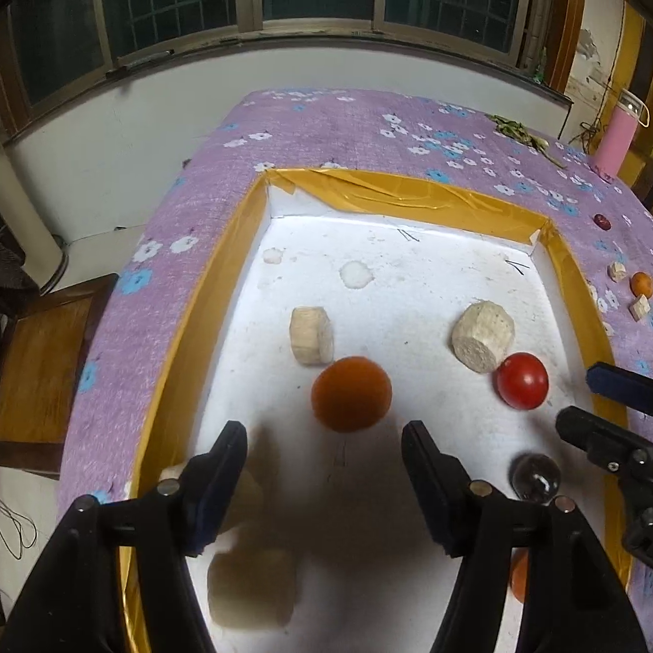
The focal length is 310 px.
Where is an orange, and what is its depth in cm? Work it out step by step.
Location: (351, 395)
Opposite edges: (311, 404), (390, 383)
Size in the image = √((390 − 311)² + (404 − 383)²) = 82 px
Physical size ≈ 3.4 cm
Distance from the camera = focal length × physical size ÷ size in the image = 310 × 3.4 ÷ 82 = 12.9 cm
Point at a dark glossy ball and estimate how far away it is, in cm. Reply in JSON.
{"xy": [535, 479], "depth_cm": 10.9}
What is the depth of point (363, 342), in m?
0.165
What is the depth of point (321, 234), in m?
0.207
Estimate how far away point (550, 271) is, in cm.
18.1
